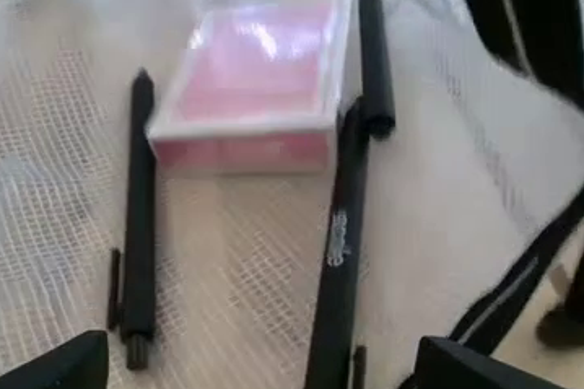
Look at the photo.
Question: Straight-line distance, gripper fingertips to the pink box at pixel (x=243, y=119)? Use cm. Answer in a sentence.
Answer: The gap from the gripper tips to the pink box is around 10.4 cm.

